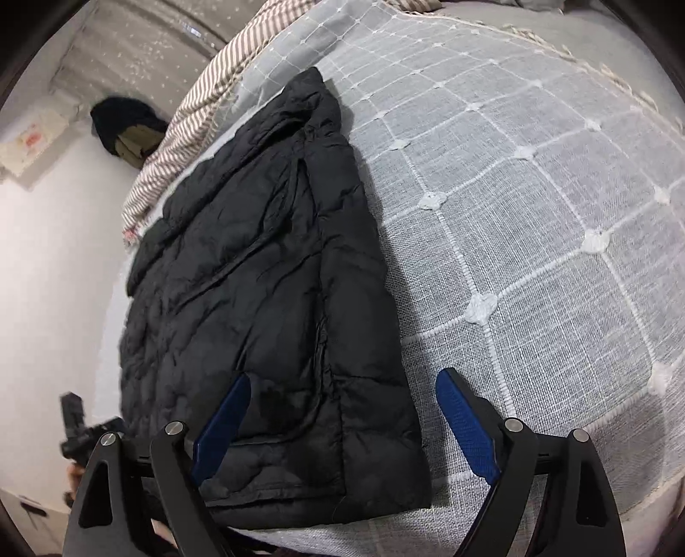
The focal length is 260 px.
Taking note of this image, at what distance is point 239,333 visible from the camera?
0.141 metres

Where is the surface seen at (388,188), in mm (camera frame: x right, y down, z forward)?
(30, -75, 162)

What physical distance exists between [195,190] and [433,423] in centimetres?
42.9

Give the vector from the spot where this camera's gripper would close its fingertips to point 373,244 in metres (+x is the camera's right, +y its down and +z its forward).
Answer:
(0.015, -0.066, 0.004)

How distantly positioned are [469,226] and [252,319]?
127 millimetres

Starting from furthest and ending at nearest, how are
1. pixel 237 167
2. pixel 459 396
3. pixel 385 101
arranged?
1. pixel 237 167
2. pixel 385 101
3. pixel 459 396

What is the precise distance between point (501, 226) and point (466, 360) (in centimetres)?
6.8

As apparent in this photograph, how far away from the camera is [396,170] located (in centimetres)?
16.2

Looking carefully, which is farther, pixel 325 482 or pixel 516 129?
pixel 516 129

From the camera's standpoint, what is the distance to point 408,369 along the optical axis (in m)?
0.117

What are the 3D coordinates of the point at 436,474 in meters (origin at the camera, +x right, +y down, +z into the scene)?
(0.040, 0.075, 0.091)

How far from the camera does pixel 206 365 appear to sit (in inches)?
5.74

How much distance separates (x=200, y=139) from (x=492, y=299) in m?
0.977

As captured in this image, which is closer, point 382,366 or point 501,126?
point 382,366

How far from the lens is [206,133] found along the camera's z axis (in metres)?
0.660

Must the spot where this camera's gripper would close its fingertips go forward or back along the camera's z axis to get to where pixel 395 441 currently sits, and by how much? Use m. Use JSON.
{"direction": "back", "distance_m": 0.042}

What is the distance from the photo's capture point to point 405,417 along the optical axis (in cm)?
9.3

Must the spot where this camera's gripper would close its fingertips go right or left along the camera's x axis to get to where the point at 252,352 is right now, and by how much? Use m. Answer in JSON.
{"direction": "left", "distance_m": 0.048}

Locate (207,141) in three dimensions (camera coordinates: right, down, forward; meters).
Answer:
(-0.463, -0.549, 0.691)

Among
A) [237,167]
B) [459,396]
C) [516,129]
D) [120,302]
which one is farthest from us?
[120,302]

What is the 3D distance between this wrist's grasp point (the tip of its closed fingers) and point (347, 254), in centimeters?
6.0

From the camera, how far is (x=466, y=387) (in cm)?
8.5

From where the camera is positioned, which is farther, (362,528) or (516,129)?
(516,129)

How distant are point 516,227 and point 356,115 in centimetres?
21.1

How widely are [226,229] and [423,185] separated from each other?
14.5 centimetres

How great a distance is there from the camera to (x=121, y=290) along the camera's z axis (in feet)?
2.505

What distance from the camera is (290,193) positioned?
17.4cm
